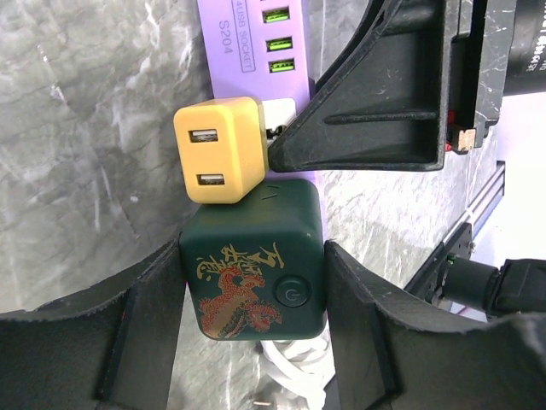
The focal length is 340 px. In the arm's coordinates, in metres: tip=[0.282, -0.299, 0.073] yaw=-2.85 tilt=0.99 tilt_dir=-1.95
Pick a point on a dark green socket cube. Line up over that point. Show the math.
Dark green socket cube: pixel (252, 252)
Where the gripper would land: (258, 246)
Offset right in the picture ≈ -0.017 m
Offset up in the picture ≈ 0.004 m
Picture right, in the arm's axes = (cos(yaw), sin(yaw)) = (cos(-2.85), sin(-2.85)) = (-0.958, -0.287)
Picture up, in the arm's axes = (-sin(yaw), cos(yaw)) = (0.287, -0.958)
Move = offset right · picture right + offset up · picture up = -0.017 · (-0.958, -0.287) + 0.004 · (0.287, -0.958) = (0.017, 0.001) m
New position = tip + move = (0.282, -0.299) + (0.017, 0.001) = (0.299, -0.298) m
Distance to move = √(0.017² + 0.001²) = 0.017 m
Lined up before the move (within 0.02 m)? 0.017 < 0.02, so yes
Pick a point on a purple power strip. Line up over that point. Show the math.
Purple power strip: pixel (235, 32)
Where the gripper would land: (258, 246)
Offset right in the picture ≈ 0.008 m (measured in the arm's xy plane; from this camera angle, the point appears left of the landing spot)
Offset up in the picture ≈ 0.098 m
Picture right, in the arm's axes = (cos(yaw), sin(yaw)) = (cos(-2.85), sin(-2.85)) = (-0.958, -0.287)
Picture up, in the arm's axes = (-sin(yaw), cos(yaw)) = (0.287, -0.958)
Move = offset right · picture right + offset up · picture up = 0.008 · (-0.958, -0.287) + 0.098 · (0.287, -0.958) = (0.020, -0.096) m
New position = tip + move = (0.282, -0.299) + (0.020, -0.096) = (0.302, -0.395) m
Distance to move = √(0.020² + (-0.096)²) = 0.098 m
Lined up before the move (within 0.02 m)? 0.098 ≥ 0.02, so no
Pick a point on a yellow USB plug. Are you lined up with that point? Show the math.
Yellow USB plug: pixel (220, 132)
Where the gripper would land: (258, 246)
Offset right in the picture ≈ -0.018 m
Offset up in the picture ≈ 0.049 m
Picture right, in the arm's axes = (cos(yaw), sin(yaw)) = (cos(-2.85), sin(-2.85)) = (-0.958, -0.287)
Picture up, in the arm's axes = (-sin(yaw), cos(yaw)) = (0.287, -0.958)
Move = offset right · picture right + offset up · picture up = -0.018 · (-0.958, -0.287) + 0.049 · (0.287, -0.958) = (0.031, -0.042) m
New position = tip + move = (0.282, -0.299) + (0.031, -0.042) = (0.313, -0.341) m
Distance to move = √(0.031² + (-0.042)²) = 0.052 m
Lined up (within 0.02 m)? 0.052 ≥ 0.02, so no
